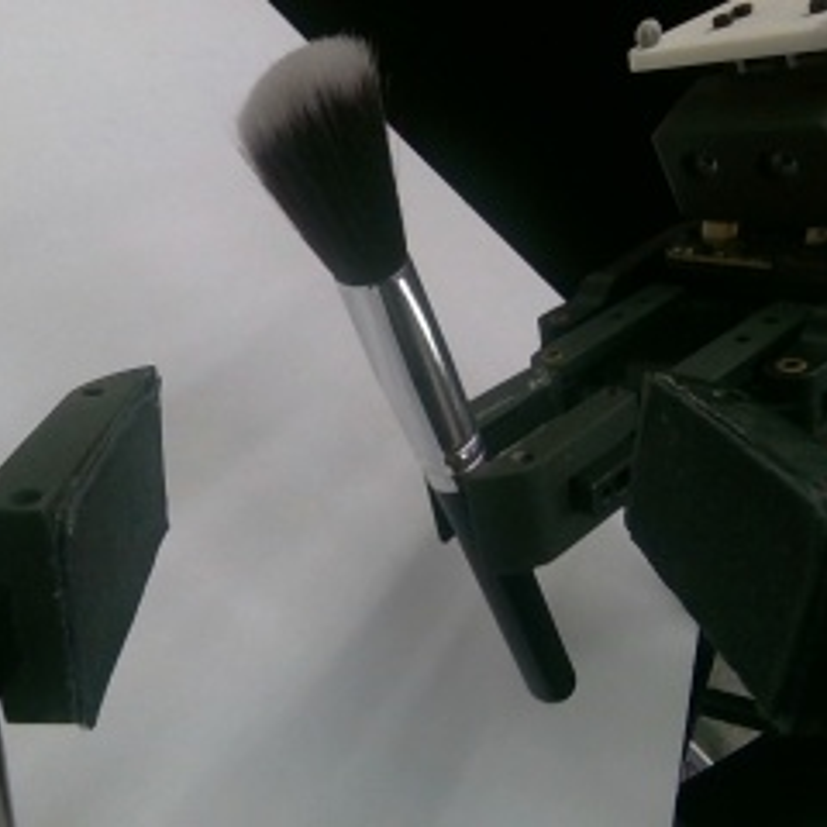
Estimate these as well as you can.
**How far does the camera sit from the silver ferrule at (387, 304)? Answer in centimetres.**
about 12.3 cm

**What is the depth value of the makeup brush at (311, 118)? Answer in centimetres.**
about 10.6 cm

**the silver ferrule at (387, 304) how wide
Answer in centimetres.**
about 1.3 cm

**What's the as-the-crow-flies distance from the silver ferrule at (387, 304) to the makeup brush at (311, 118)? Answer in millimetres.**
about 32 mm

